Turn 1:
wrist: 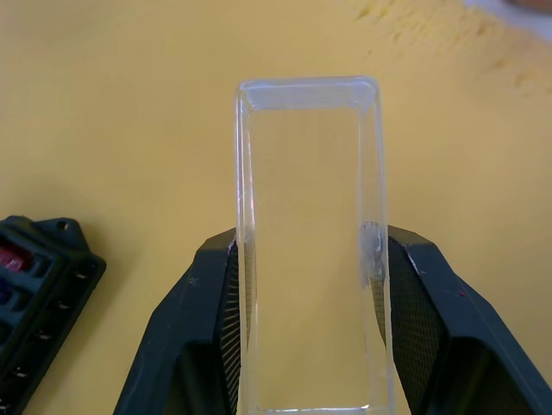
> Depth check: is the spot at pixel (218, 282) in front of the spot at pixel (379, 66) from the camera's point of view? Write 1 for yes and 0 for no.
1
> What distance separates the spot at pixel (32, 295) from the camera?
about 13.9 cm
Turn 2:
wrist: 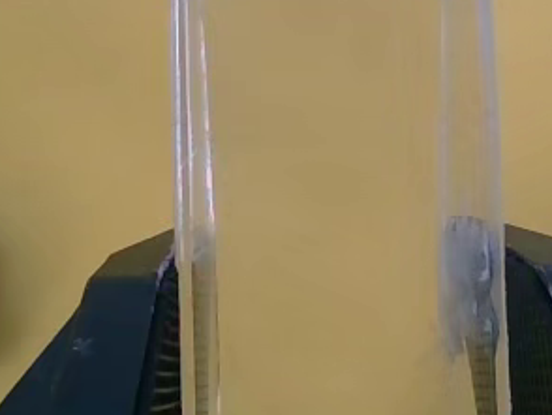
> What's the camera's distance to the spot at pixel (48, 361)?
about 6.7 cm
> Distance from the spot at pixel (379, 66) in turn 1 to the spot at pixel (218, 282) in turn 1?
about 17.0 cm
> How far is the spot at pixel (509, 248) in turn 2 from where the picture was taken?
about 8.2 cm
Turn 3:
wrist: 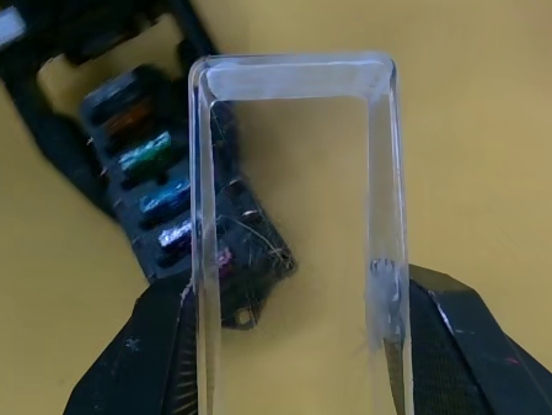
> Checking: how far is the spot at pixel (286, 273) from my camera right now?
about 16.7 cm
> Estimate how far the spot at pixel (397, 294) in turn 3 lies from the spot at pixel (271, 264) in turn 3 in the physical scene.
about 7.9 cm
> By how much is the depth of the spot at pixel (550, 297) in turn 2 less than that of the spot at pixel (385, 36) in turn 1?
12.5 cm
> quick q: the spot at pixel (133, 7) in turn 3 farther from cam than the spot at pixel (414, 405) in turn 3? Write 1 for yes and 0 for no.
1
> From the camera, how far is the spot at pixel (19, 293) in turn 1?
about 13.8 cm
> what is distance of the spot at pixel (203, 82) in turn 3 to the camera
about 10.3 cm
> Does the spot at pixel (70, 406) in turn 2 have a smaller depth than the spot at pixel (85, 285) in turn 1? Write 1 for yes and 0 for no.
1
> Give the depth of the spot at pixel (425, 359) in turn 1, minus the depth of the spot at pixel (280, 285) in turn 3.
-11.5 cm
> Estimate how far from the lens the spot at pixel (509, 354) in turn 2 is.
about 8.2 cm
